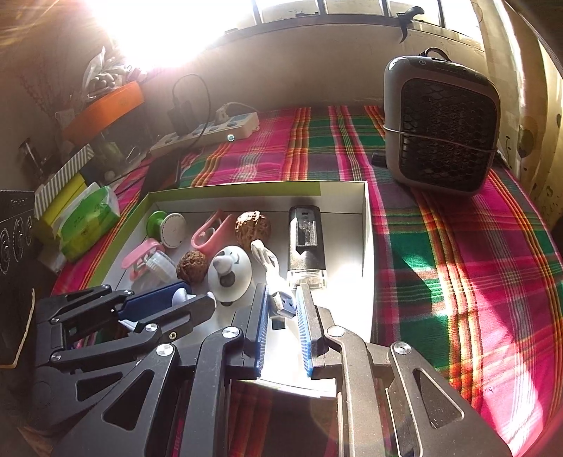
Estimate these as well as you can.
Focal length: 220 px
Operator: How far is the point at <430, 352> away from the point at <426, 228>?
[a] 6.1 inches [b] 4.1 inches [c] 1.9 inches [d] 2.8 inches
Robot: b
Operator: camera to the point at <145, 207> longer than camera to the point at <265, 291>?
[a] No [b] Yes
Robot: b
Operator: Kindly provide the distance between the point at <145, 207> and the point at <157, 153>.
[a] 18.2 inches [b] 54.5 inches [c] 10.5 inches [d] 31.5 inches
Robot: c
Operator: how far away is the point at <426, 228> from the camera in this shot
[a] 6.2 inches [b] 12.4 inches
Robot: a
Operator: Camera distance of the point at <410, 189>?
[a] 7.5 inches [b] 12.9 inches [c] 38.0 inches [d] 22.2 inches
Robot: a
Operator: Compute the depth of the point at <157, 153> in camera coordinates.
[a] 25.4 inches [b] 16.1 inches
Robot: b
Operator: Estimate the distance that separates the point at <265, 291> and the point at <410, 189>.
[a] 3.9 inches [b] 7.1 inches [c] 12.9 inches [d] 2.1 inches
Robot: b
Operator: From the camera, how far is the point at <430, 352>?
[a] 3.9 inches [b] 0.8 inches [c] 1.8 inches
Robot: a
